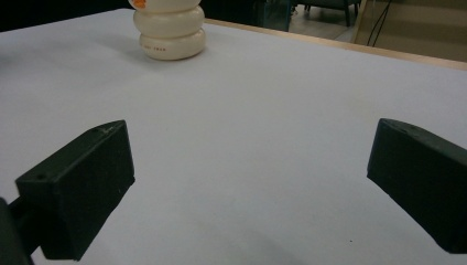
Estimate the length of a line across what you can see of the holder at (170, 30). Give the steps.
Actual size: about 9.3 cm
Opposite edges: (138, 30), (203, 30)
Apparent size = 203 - 138 = 65 px
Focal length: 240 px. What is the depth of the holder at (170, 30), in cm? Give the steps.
Distance from the camera = focal length * actual size / apparent size = 240 * 9.3 / 65 = 34.3 cm
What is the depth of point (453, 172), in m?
0.062
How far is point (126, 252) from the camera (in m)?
0.135
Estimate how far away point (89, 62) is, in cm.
36.0
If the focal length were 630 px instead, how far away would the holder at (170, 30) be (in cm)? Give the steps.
Distance from the camera = focal length * actual size / apparent size = 630 * 9.3 / 65 = 90.1 cm
